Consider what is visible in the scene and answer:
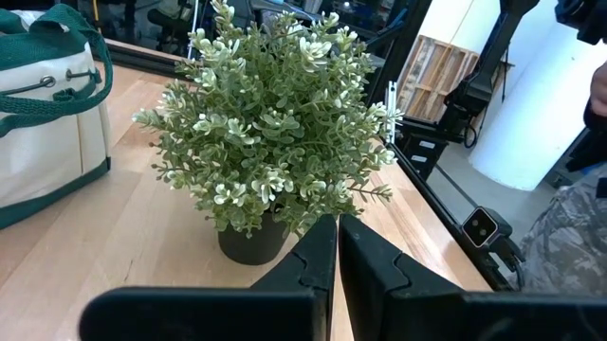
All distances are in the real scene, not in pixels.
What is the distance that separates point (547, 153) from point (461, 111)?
2532 millimetres

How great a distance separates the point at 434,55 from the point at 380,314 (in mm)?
3761

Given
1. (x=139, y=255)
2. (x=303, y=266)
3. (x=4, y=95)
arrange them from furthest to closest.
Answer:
(x=139, y=255) → (x=4, y=95) → (x=303, y=266)

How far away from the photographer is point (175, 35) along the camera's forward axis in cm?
272.7

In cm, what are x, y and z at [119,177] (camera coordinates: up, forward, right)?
(-0.5, 34.7, -21.2)

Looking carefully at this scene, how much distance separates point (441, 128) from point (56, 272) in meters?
0.865

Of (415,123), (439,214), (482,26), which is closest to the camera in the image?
(439,214)

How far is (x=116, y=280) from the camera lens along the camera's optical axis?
0.244 m

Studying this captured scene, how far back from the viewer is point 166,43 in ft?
10.183

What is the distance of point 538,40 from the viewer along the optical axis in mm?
2600

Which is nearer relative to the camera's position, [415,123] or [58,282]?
[58,282]

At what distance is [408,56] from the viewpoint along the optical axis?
70.2 centimetres

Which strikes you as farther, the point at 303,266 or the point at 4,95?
the point at 4,95

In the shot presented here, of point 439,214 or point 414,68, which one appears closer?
point 439,214

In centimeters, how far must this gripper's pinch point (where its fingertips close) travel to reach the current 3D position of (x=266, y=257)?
20.4

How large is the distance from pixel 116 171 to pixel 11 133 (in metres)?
0.135

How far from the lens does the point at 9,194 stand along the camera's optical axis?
0.242 metres

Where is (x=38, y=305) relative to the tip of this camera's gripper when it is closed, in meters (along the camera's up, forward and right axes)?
(-0.073, 0.103, -0.197)

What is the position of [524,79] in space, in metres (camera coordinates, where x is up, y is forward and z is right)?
(0.839, 2.699, 1.934)

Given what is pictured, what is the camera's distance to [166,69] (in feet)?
2.140

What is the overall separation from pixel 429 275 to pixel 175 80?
2.258ft

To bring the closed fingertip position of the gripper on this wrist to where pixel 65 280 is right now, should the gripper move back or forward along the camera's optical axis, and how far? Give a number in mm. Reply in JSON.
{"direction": "forward", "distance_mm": 123}

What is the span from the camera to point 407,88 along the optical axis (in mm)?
3485

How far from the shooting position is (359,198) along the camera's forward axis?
18.28 inches

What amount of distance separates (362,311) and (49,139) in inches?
11.40

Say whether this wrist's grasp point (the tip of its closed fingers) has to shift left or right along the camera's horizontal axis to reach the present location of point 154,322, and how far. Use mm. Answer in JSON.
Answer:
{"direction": "left", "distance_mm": 28}

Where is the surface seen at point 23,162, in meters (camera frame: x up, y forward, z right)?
(0.008, 0.236, -0.220)
